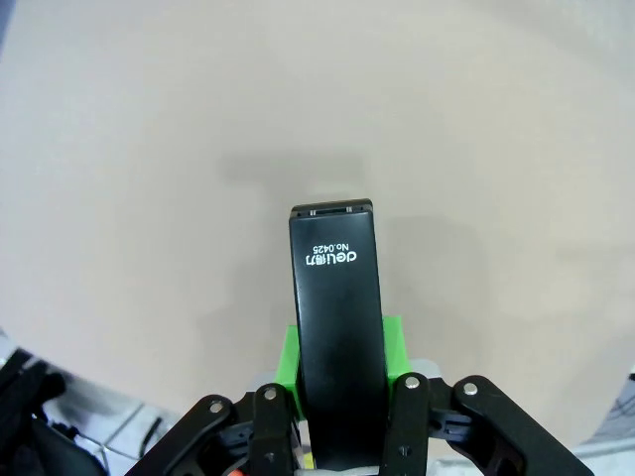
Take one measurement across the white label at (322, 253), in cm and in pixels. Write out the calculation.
Actual size ≈ 1.6 cm
Endpoints: (305, 255), (356, 252)
Size in pixels = √((356 - 305)² + (255 - 252)²) = 51 px
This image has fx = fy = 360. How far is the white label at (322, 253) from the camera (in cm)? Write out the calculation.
Depth = focal length · actual size / size in pixels = 360 · 1.6 / 51 = 11.3 cm
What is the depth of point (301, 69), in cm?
18.4
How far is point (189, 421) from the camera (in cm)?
9.4
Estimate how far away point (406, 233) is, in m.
0.21
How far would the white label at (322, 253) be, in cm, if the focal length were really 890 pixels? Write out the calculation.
Depth = focal length · actual size / size in pixels = 890 · 1.6 / 51 = 27.9 cm
